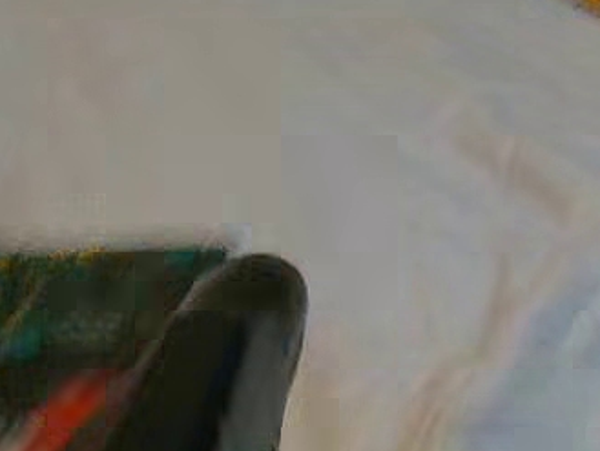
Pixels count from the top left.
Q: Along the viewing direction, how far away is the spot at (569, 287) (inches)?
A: around 13 inches
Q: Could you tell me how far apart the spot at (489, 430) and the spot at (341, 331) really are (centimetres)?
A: around 8 centimetres
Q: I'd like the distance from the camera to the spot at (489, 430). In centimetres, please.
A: around 28 centimetres
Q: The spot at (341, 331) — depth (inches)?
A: around 13 inches
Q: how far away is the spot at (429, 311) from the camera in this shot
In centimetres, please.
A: around 33 centimetres
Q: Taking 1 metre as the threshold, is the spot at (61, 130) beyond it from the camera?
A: no
